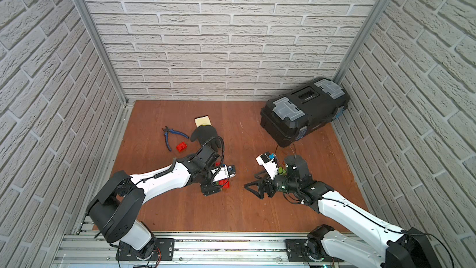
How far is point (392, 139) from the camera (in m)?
0.796
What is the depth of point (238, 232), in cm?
82.3
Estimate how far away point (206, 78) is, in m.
1.156
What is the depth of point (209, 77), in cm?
114.8
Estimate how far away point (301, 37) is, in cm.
97.4
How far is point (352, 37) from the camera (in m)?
0.970
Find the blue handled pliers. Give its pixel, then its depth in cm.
(166, 130), 107.5 cm
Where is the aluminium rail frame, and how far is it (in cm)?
(198, 257), 74.5 cm
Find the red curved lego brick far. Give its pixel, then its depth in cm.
(182, 146), 101.8 cm
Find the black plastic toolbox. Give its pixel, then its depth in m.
(288, 117), 0.927 m
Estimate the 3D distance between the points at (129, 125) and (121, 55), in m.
0.359
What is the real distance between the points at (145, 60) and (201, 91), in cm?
34.3
